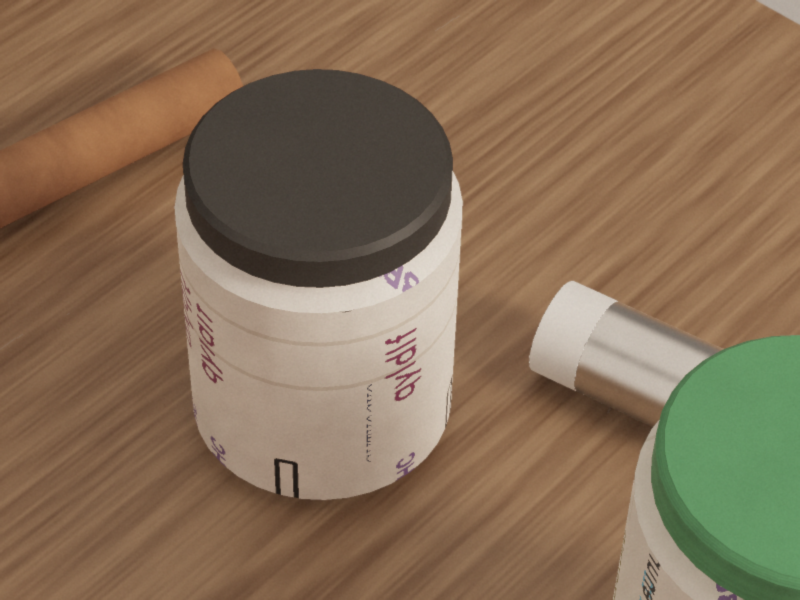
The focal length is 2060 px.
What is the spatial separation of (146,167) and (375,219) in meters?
0.20

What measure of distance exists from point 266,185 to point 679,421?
147 mm

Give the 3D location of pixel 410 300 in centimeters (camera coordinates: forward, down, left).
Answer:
(59.5, 0.0, -0.3)

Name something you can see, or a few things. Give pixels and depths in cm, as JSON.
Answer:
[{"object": "jar", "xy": [319, 281], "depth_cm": 57.9}]

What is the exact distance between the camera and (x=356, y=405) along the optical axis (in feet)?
2.03

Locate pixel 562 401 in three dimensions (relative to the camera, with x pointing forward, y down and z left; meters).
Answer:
(0.689, 0.034, -0.054)

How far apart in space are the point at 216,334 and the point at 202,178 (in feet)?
0.16

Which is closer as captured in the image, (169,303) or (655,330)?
(655,330)

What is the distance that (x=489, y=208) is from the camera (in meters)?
0.75

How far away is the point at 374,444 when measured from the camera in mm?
637

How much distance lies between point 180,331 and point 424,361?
11.6 cm

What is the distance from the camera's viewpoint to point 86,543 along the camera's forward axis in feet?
2.12

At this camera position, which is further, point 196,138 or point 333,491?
point 333,491

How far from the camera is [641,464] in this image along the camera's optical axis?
0.53 meters

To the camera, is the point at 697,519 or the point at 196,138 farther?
the point at 196,138

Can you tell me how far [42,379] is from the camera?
69.1 cm

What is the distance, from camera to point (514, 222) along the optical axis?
2.435ft

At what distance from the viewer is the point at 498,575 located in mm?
643
